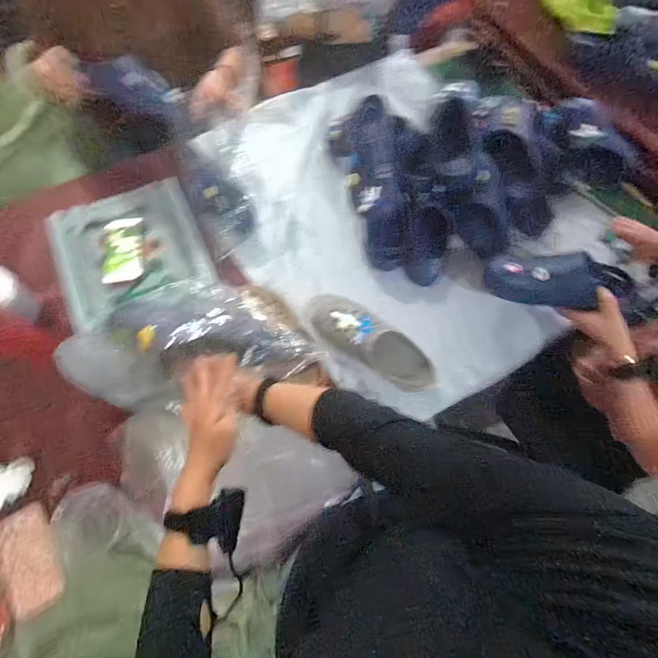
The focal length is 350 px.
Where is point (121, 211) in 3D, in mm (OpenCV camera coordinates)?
(-472, -268, 803)

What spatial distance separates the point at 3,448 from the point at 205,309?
0.465 metres

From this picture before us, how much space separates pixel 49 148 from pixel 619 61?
58.05 inches

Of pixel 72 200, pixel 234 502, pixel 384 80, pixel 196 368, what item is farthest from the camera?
pixel 384 80

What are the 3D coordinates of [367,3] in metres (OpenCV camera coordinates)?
(0.104, -0.883, 0.957)

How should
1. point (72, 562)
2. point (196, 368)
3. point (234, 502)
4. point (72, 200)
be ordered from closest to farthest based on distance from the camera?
point (234, 502)
point (196, 368)
point (72, 562)
point (72, 200)

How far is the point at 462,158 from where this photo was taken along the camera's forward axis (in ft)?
2.643

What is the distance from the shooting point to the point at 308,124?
981 millimetres

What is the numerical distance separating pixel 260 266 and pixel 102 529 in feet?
1.934

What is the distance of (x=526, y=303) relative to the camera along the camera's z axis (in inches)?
29.93

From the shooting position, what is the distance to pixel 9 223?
2.884ft

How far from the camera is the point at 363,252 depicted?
0.850 m

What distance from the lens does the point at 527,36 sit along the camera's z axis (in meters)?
1.038

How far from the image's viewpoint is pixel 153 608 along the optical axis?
342 millimetres

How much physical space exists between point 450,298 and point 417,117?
45.9 cm

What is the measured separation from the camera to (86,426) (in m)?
0.676

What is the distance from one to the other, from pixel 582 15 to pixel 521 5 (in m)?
0.168

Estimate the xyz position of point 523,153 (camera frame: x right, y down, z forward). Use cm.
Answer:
(44.4, -40.1, 80.7)

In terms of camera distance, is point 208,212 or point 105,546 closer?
point 105,546

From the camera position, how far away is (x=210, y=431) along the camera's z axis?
0.430 metres

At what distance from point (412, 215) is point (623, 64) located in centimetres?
70.1

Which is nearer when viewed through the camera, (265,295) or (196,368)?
(196,368)

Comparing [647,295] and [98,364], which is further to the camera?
[647,295]
